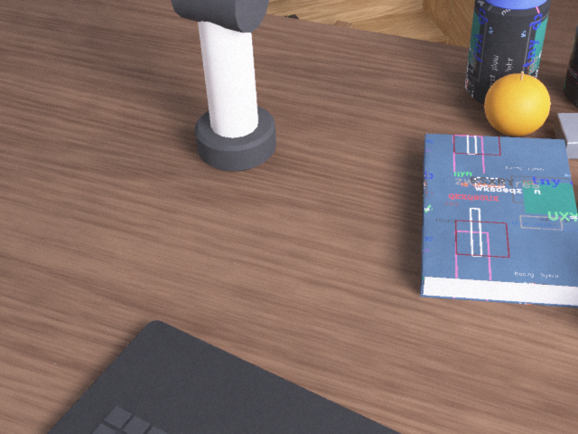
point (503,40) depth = 92.4 cm.
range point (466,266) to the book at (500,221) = 7.0 cm.
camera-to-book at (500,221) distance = 80.6 cm.
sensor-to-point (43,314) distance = 77.9 cm.
